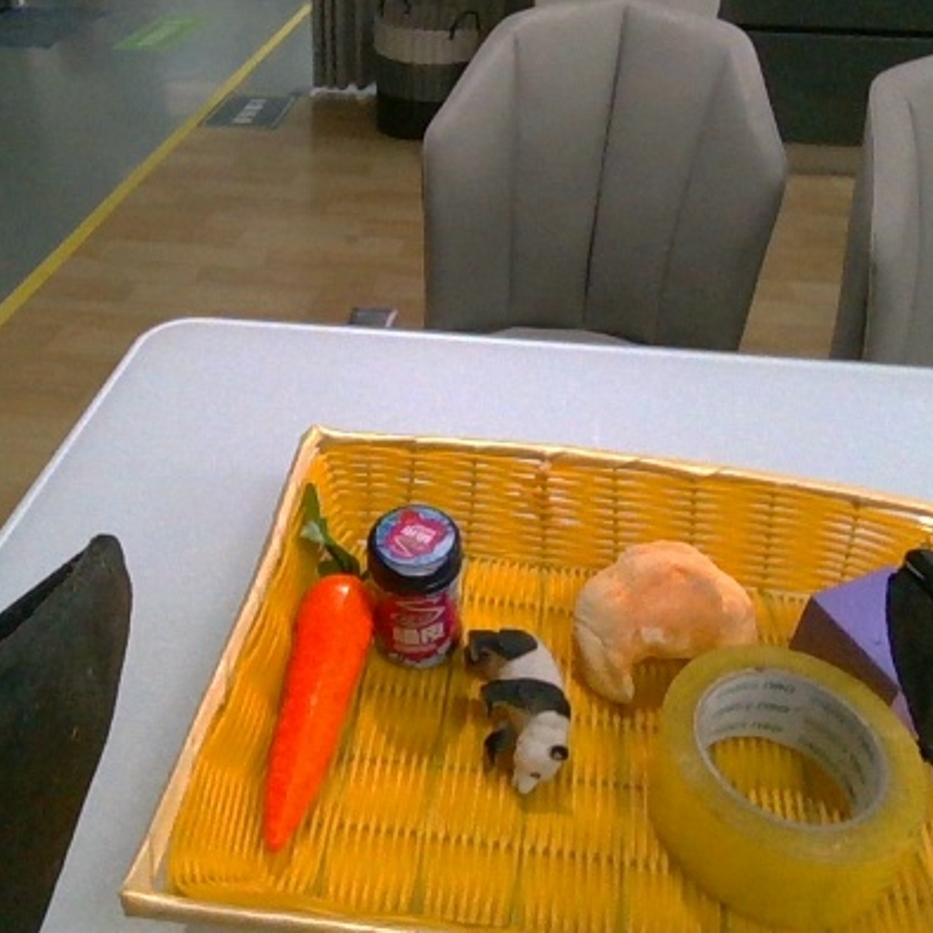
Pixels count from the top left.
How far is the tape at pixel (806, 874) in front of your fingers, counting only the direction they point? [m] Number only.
0.141
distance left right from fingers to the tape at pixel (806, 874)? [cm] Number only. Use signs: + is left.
-14.5
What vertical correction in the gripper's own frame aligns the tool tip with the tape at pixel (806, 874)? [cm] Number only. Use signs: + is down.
28.1
